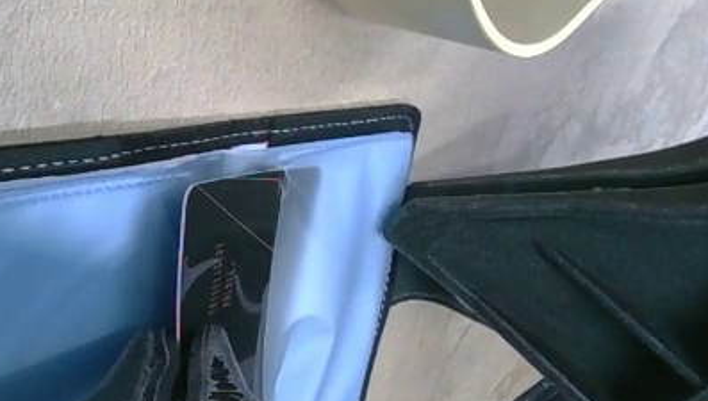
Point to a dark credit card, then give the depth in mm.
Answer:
(229, 248), 157 mm

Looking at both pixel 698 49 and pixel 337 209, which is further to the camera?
pixel 698 49

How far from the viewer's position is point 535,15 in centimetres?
17.1

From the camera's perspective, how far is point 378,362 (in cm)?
24.6

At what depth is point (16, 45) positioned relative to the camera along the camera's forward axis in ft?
0.375

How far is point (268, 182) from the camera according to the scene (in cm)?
16.0

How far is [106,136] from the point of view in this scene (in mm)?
132

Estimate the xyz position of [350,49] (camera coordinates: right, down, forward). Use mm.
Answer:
(-2, -35, 183)

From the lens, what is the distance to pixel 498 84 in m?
0.248

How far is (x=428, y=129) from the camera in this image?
0.732 feet

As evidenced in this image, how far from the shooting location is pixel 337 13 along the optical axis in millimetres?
175

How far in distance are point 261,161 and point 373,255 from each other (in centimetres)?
5.9

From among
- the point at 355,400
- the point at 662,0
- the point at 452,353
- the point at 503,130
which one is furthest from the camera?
the point at 662,0

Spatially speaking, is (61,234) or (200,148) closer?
(61,234)

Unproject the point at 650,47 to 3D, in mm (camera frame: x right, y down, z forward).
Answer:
(121, -64, 345)

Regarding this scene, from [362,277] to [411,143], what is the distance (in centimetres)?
3.8

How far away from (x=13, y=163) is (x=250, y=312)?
6.7cm

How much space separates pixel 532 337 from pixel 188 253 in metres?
0.098
